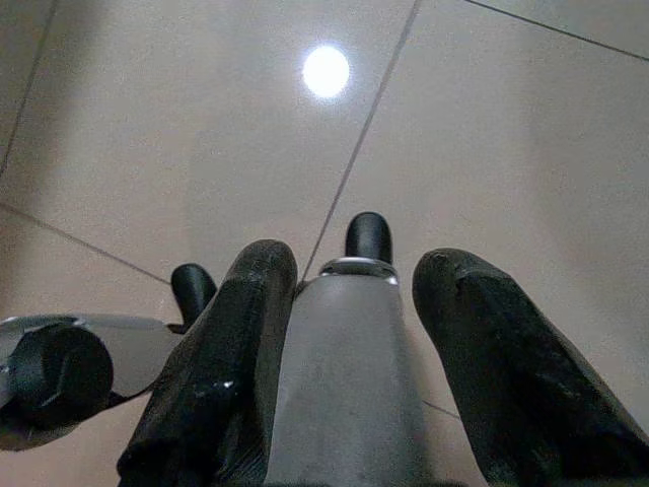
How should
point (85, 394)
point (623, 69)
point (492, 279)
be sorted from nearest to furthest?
point (492, 279)
point (85, 394)
point (623, 69)

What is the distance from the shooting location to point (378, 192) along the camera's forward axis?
24.61 inches

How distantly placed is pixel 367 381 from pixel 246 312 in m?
0.08

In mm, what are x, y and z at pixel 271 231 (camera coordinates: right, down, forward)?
(-84, -11, 644)

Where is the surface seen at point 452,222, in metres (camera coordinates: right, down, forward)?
(0.190, -0.024, 0.611)

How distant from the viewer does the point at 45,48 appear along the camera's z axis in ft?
2.19

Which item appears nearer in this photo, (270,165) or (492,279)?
(492,279)

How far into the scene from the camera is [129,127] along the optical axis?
25.84 inches

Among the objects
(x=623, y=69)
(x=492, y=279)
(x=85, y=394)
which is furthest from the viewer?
(x=623, y=69)

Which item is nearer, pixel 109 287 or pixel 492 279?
pixel 492 279

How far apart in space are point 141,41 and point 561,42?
2.059 ft

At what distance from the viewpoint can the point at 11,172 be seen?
68.4cm

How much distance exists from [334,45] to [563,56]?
1.070 feet

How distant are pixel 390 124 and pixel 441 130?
75 millimetres

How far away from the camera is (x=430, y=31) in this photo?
23.55 inches

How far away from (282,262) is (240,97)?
1.975 feet

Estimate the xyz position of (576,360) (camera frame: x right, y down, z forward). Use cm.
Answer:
(3.7, 1.8, 6.1)

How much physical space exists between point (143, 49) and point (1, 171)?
32.0cm

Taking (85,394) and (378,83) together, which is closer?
(85,394)

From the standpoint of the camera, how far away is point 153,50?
0.65 metres

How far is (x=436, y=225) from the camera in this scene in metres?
0.61

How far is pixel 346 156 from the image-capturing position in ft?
2.05

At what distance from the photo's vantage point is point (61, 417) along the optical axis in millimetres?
308
